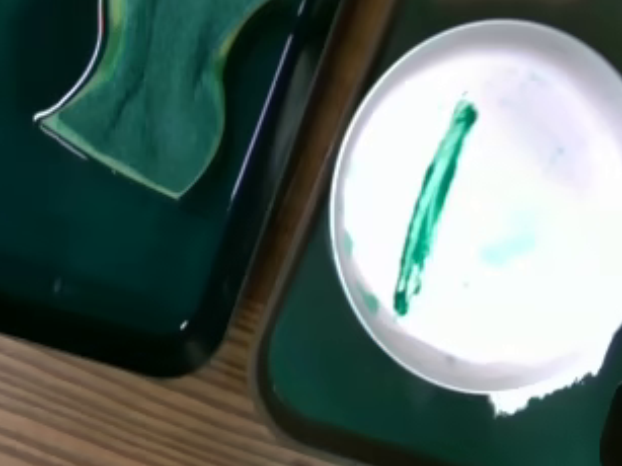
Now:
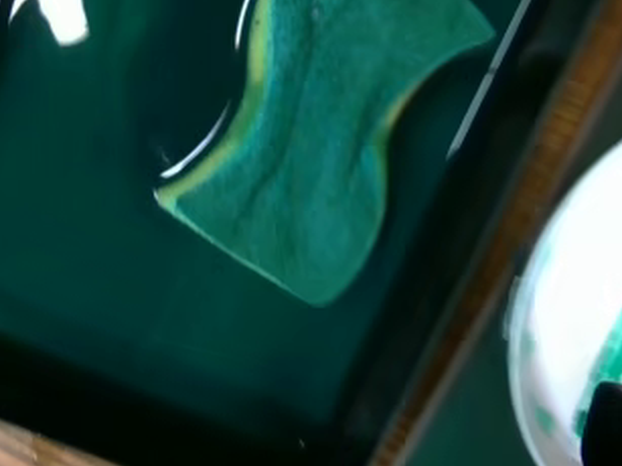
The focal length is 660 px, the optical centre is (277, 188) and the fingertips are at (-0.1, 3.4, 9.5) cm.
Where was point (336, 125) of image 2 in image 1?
[179, 50]
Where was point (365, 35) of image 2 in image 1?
out of view
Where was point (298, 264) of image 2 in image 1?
[159, 160]
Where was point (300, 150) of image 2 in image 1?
[154, 73]
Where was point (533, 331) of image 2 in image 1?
[349, 231]
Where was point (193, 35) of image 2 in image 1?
[61, 0]
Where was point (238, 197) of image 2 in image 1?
[108, 110]
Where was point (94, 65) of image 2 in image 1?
out of view
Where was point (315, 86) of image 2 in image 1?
[161, 24]
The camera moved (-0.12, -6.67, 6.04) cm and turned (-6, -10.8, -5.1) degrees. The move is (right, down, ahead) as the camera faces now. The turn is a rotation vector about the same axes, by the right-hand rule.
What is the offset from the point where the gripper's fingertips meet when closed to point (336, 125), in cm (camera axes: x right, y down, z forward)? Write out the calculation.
Same point in image 1: (179, 50)
Lens distortion: small
With the camera's turn undone = (179, 50) rotated by (6, 10.8, 5.1) degrees = (319, -25)
Disparity in y = -25 − 125 = -150 px
Pixels from centre = -25 − 188 = -213 px
Depth = (focal length × move down − pixels from centre × move ahead) / disparity = (660 × (-6.67) − (-213) × 6.04) / (-150) = (-4402.2 − (-1286.52)) / (-150) = -3115.68 / (-150) = 20.8 cm
Right of the camera = (x − centre x) × depth / focal length = (336 − 277) × 20.8 / 660 = 1.9 cm
Down from the camera = (y − centre y) × depth / focal length = (125 − 188) × 20.8 / 660 = -2.0 cm
From the fingertips = (right, down, depth) − fingertips = (1.9, -2.0, 20.8) − (-0.1, 3.4, 9.5) = (2.0, -5.4, 11.3) cm
Would closing now pinch that exact spot? no
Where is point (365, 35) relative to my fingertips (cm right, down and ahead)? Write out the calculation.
Same point in image 1: out of view, so can't triangulate
Depth ≈ 20.5 cm
Right of the camera = (x − centre x) × depth / focal length = (365 − 277) × 20.5 / 660 = 2.7 cm
Down from the camera = (y − centre y) × depth / focal length = (35 − 188) × 20.5 / 660 = -4.8 cm
From the fingertips = (right, down, depth) − fingertips = (2.7, -4.8, 20.5) − (-0.1, 3.4, 9.5) = (2.8, -8.2, 11.0) cm
Would closing now pinch that exact spot? no
